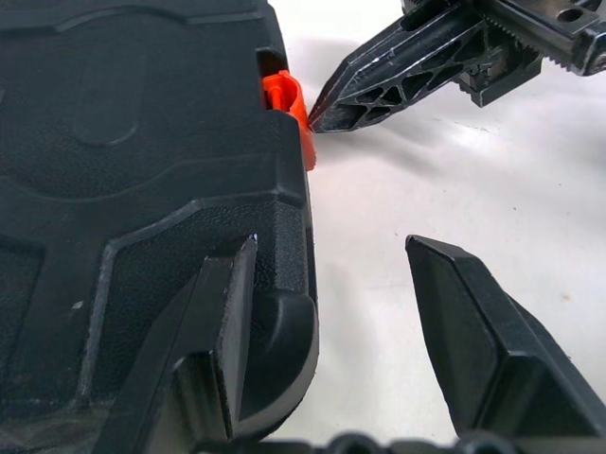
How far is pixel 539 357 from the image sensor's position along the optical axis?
6.0 cm

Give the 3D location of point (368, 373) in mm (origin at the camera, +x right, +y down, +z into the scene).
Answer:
(25, 55, 141)

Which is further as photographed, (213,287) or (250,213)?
(250,213)

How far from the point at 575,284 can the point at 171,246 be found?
168 mm

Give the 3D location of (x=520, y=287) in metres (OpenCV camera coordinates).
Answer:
(0.094, 0.026, 0.162)

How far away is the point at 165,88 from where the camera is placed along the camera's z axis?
0.453ft

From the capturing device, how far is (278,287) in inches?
3.90

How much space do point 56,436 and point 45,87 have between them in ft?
0.414

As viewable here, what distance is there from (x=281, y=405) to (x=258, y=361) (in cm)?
1.2

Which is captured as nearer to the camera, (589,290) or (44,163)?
(44,163)

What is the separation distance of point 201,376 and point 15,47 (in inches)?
6.84

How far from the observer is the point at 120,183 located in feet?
0.393

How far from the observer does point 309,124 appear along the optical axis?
16.8 centimetres

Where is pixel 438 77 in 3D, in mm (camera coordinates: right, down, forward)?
(56, -62, 154)

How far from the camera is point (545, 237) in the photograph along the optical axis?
176 millimetres

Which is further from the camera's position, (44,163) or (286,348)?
(44,163)

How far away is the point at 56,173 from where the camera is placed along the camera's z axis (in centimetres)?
12.2

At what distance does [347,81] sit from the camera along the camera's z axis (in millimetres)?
156

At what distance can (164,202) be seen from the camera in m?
0.109

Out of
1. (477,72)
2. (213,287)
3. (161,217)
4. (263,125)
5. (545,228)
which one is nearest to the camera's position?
(213,287)

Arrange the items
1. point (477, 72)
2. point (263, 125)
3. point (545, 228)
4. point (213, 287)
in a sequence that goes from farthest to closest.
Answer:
point (545, 228) > point (477, 72) > point (263, 125) > point (213, 287)

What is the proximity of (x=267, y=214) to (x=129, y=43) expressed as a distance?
0.348 ft

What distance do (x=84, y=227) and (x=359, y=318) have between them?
104mm
